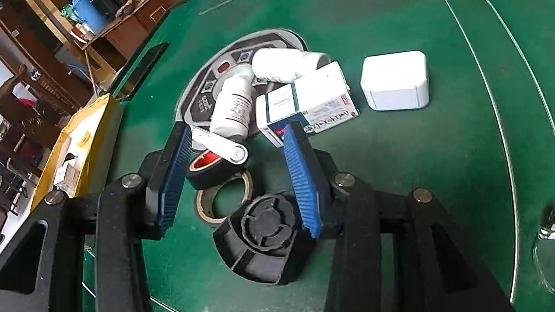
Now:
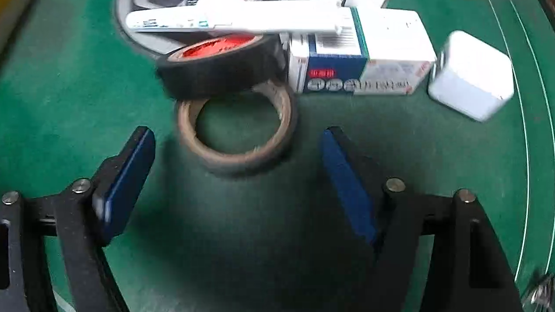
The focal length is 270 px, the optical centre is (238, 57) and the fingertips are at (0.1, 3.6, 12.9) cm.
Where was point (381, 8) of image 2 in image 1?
[316, 70]
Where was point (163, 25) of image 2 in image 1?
[194, 145]
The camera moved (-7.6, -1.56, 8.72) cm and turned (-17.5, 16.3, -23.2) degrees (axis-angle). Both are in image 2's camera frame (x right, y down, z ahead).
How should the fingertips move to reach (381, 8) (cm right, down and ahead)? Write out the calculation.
Match in image 1: (316, 70)
Lens distortion: too large to triangulate
Estimated depth ≈ 14.4 cm
Right of the camera ≈ 8.7 cm
Down from the camera ≈ -3.0 cm
From the fingertips = (right, down, depth) − fingertips = (8.7, -3.0, 14.4) − (0.1, 3.6, 12.9) = (8.6, -6.6, 1.5) cm
Between the fingers? no
